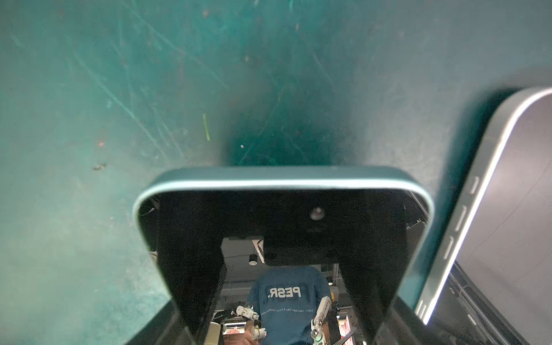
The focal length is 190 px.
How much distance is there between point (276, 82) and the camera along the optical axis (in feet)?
0.228

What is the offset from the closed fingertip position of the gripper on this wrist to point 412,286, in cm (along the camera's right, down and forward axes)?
(6.6, 0.7, 0.5)

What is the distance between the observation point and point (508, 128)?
0.065 m

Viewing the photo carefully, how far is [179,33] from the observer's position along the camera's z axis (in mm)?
65

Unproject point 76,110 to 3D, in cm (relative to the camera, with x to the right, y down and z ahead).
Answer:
(-7.8, -1.9, 7.2)

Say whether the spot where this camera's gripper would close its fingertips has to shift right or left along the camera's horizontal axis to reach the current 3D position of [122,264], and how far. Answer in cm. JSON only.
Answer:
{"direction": "left", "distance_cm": 7.9}

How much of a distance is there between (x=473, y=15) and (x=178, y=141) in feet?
0.365

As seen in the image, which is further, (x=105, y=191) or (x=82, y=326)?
(x=82, y=326)

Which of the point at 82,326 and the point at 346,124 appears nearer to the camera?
the point at 346,124

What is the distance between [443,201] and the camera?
8.5 cm

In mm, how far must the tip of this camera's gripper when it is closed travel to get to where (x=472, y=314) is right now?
99

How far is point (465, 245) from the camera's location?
0.084m

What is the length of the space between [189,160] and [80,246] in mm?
70

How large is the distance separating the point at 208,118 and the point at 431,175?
0.093 m

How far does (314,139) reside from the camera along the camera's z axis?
76 mm

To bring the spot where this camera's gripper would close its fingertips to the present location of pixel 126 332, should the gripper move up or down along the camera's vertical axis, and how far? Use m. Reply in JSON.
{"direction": "down", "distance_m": 0.038}

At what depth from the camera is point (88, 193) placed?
8.3cm

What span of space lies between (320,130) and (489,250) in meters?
0.091

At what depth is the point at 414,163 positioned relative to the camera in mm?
79

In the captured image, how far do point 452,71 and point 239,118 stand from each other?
0.256ft

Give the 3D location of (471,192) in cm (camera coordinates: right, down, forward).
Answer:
(7.3, 1.0, 7.6)

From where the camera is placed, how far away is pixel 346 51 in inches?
2.62

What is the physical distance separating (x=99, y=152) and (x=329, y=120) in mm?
92

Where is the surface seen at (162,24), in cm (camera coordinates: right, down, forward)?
(-4.1, -4.4, 6.4)
